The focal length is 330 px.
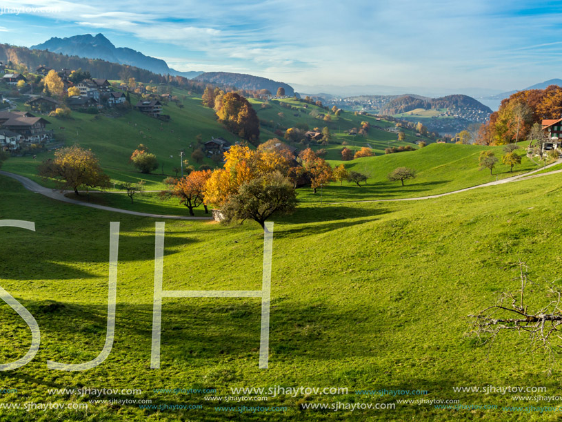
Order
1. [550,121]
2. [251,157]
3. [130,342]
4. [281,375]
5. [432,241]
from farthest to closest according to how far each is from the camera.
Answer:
[550,121]
[251,157]
[432,241]
[130,342]
[281,375]

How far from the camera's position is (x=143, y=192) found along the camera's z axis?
73223mm

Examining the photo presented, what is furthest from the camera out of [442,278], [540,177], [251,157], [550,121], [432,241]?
[550,121]

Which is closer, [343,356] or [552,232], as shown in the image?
[343,356]

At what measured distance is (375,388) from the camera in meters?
12.9

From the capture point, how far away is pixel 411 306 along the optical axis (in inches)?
748

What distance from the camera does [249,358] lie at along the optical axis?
15.7m

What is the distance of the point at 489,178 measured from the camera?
61.1m

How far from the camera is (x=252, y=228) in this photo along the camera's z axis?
46715 mm

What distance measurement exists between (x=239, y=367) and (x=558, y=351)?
523 inches

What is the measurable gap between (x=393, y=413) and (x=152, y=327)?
13223mm

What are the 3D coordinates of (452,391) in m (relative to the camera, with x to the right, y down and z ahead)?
(6.37, 6.72, 12.37)

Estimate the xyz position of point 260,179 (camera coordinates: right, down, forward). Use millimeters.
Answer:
(-2739, -4151, 42991)

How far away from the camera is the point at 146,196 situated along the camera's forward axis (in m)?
70.3

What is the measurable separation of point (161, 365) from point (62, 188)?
62.3 m

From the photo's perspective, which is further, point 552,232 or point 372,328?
point 552,232

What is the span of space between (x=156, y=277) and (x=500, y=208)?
3228cm

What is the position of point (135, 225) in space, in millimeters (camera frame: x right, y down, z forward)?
(-23305, 2323, 52132)

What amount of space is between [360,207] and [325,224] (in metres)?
13.1

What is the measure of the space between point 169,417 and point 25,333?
10.1 meters

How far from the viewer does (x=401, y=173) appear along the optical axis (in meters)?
71.3

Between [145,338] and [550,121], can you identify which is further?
[550,121]

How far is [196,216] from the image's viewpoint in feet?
198
